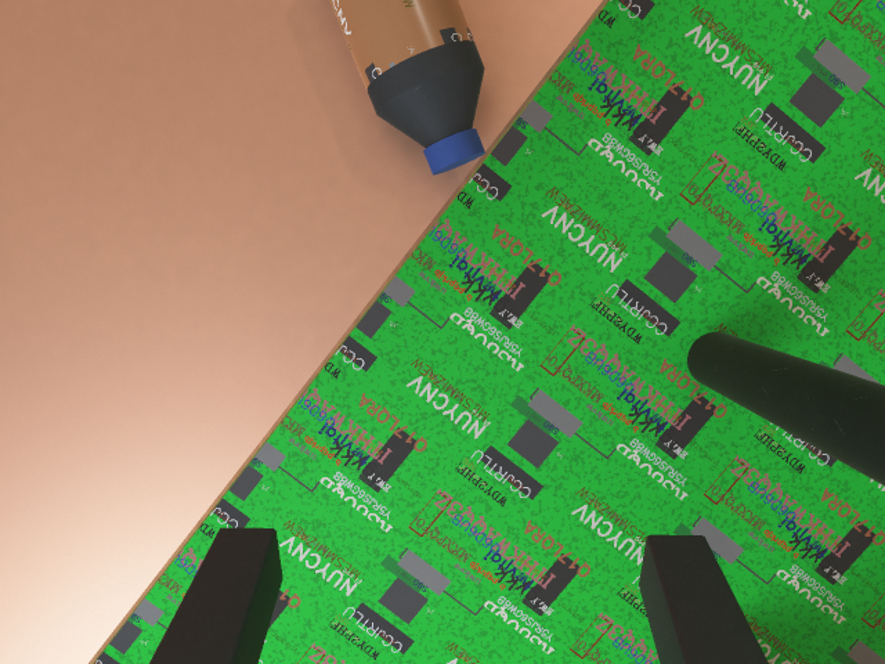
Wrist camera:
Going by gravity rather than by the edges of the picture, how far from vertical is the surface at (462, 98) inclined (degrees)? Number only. 41
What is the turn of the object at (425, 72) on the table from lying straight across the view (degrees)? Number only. 68
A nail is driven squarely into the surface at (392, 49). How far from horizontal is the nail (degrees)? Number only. 69
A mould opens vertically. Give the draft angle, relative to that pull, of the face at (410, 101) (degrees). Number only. 47
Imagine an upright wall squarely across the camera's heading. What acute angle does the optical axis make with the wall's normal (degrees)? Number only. 83
